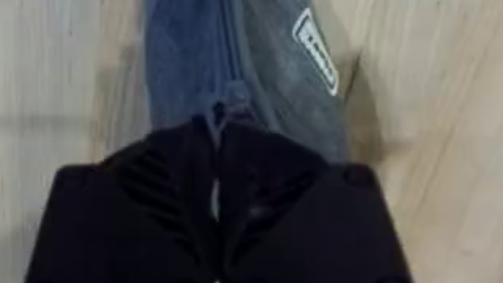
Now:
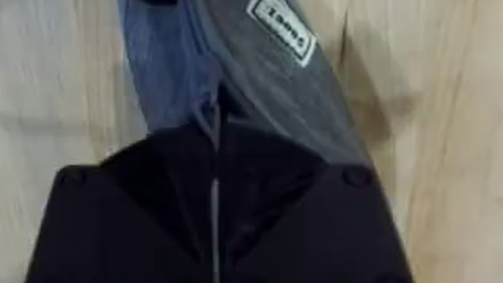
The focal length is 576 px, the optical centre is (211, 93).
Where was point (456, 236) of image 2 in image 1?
[419, 280]
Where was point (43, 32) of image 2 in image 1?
[62, 21]
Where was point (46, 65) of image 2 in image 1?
[59, 54]
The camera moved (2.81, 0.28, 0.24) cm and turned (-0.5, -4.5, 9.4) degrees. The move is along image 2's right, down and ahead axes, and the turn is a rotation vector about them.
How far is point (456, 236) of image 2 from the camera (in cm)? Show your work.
In image 1: (419, 280)
Lens distortion: small
With the camera's turn undone = (419, 280) rotated by (0.5, 4.5, -9.4) degrees = (500, 239)
Parallax in x = 500 - 456 = 44 px
Pixels from centre = 500 - 211 = 289 px
Depth = (focal length * move right - pixels from centre * move ahead) / parallax = (576 * 2.81 - 289 * 0.24) / 44 = (1618.56 - 69.36) / 44 = 1549.2 / 44 = 35.2 cm
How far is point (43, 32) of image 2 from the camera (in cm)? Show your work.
In image 1: (62, 21)
Lens distortion: small
With the camera's turn undone = (62, 21) rotated by (0.5, 4.5, -9.4) degrees = (99, 38)
Parallax in x = 99 - 43 = 56 px
Pixels from centre = 99 - 211 = -112 px
Depth = (focal length * move right - pixels from centre * move ahead) / parallax = (576 * 2.81 - (-112) * 0.24) / 56 = (1618.56 - (-26.88)) / 56 = 1645.44 / 56 = 29.4 cm
